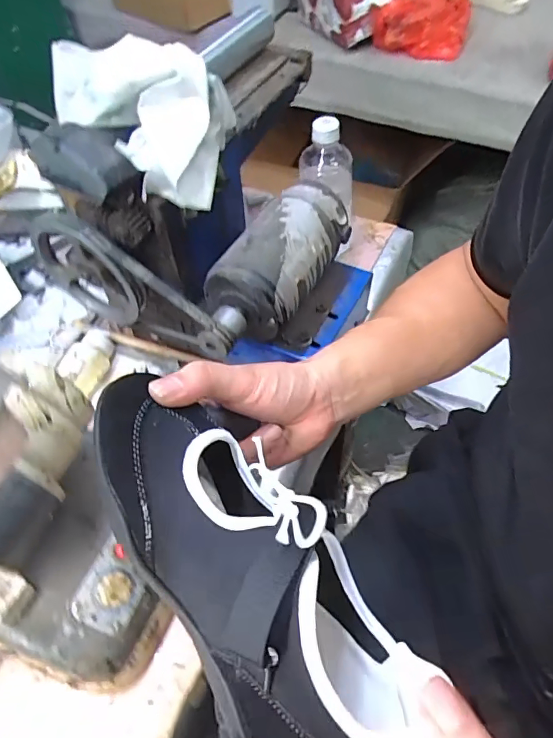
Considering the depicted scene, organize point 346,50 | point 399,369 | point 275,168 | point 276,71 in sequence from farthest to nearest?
point 275,168
point 346,50
point 276,71
point 399,369

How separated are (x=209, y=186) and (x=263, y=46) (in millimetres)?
272

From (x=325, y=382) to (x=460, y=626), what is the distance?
10.31 inches

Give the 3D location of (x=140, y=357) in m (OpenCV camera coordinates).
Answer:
(-0.164, -0.013, 0.561)

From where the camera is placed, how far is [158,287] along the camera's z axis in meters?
0.40

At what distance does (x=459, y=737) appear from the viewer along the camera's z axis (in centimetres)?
17.6

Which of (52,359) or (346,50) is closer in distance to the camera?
(52,359)

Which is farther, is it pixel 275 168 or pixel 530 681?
pixel 275 168

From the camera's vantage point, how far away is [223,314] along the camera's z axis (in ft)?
1.37

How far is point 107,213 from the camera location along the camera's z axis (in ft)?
1.36

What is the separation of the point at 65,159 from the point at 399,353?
30.6cm

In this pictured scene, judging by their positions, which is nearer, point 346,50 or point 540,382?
point 540,382

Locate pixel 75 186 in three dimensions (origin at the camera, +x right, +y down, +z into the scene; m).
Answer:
(-0.167, -0.151, 0.386)

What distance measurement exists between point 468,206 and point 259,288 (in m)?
1.20

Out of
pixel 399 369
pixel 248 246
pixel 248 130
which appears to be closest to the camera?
pixel 399 369

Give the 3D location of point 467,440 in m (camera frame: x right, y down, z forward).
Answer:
(0.196, 0.073, 0.479)

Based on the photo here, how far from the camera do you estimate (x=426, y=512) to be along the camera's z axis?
447 mm

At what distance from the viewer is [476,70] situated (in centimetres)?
98.9

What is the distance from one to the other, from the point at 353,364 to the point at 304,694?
0.22m

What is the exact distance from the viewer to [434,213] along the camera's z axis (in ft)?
4.99

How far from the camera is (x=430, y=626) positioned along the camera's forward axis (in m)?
0.41

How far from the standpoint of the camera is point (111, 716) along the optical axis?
1.241 ft

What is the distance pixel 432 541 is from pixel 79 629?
0.31 m
